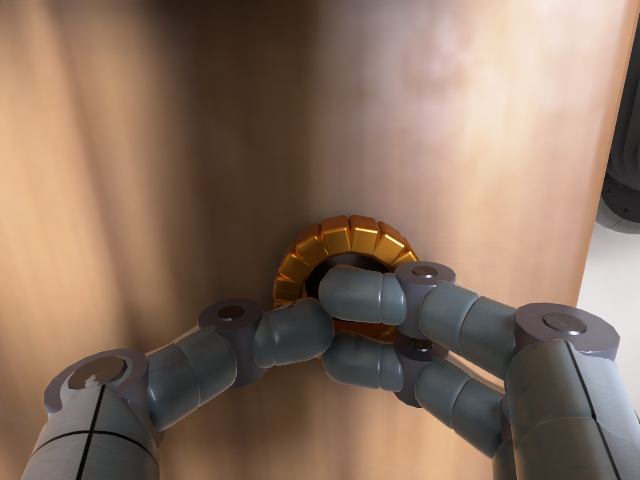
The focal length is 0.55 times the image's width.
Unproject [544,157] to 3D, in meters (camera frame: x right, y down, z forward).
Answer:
(0.070, -0.026, 0.112)

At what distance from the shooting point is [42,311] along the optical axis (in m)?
0.14

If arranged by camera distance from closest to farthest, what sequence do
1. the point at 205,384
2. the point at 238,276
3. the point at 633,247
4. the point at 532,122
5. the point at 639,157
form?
the point at 205,384 < the point at 532,122 < the point at 238,276 < the point at 639,157 < the point at 633,247

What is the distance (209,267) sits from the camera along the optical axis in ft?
0.42

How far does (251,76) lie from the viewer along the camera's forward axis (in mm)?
108

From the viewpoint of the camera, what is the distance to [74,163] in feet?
0.39

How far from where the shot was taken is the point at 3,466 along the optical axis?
166mm

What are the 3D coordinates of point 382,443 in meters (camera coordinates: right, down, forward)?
(0.027, 0.087, 0.153)

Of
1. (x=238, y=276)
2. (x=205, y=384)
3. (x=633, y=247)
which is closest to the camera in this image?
(x=205, y=384)

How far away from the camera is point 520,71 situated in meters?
0.10

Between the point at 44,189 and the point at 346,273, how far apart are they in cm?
10.6

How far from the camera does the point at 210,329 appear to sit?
0.09 metres

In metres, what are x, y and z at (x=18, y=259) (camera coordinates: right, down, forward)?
(-0.110, 0.007, 0.131)

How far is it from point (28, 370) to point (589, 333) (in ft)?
0.63

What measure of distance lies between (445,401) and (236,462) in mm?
114

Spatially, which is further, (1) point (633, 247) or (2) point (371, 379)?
(1) point (633, 247)

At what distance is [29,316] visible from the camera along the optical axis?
13.9cm

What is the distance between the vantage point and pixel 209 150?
11.5 cm

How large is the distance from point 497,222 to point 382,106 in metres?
0.05

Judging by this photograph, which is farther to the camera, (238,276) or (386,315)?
(238,276)

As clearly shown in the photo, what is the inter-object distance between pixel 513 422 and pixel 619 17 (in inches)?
4.42

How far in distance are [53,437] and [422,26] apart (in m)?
0.13

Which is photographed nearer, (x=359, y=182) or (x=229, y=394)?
(x=359, y=182)
